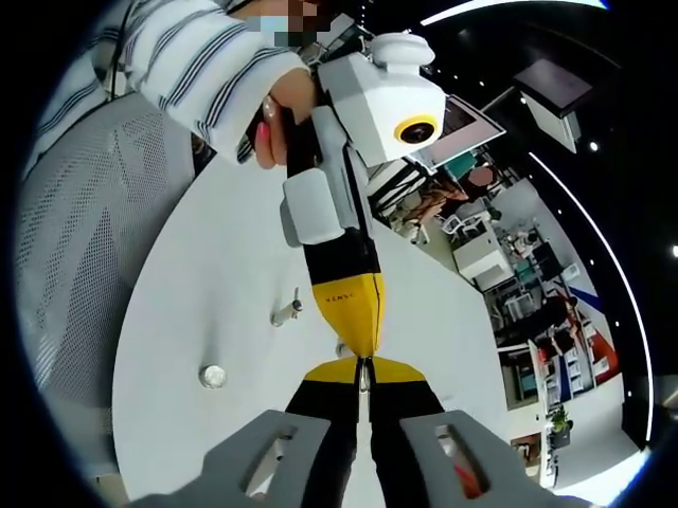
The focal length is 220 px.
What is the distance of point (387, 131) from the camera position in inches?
4.52

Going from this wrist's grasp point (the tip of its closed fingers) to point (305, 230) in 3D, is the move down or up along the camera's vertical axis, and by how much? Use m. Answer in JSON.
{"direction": "up", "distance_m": 0.074}

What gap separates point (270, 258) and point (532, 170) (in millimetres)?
6354

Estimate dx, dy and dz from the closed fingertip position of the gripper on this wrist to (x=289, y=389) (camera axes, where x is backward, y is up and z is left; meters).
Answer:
(-0.105, -0.096, 0.081)

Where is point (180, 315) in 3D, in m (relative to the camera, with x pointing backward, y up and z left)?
(-0.186, -0.062, 0.188)

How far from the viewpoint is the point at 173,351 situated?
16.1 cm

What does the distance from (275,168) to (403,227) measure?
189.9 centimetres

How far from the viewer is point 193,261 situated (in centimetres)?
22.4

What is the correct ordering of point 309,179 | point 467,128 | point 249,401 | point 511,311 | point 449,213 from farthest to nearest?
point 511,311
point 449,213
point 467,128
point 249,401
point 309,179

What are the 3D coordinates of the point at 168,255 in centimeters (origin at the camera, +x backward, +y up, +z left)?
(-20.2, 0.4, 22.1)

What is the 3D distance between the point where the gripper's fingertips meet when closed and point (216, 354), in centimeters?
17.3

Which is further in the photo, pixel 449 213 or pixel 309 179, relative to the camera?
pixel 449 213

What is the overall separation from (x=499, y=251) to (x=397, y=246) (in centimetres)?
315.4

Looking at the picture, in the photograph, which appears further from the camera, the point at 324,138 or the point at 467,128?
the point at 467,128

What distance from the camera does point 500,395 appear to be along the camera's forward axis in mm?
646

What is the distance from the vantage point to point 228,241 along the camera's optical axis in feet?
0.890

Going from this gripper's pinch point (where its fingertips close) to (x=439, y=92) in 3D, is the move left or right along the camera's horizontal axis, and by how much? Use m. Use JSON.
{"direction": "right", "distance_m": 0.043}

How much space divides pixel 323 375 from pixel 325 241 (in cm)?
5.9

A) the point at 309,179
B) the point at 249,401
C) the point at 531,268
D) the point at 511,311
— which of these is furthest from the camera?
the point at 511,311

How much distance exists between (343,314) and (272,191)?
0.341 meters

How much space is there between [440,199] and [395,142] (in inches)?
80.94

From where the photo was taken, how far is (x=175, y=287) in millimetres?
194

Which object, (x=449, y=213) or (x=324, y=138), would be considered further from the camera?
(x=449, y=213)

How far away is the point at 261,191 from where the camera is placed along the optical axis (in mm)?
355

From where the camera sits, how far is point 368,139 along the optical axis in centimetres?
12.1

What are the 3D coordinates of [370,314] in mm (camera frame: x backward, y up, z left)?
(-102, -26, -8)

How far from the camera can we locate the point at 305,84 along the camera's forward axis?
9.3 cm
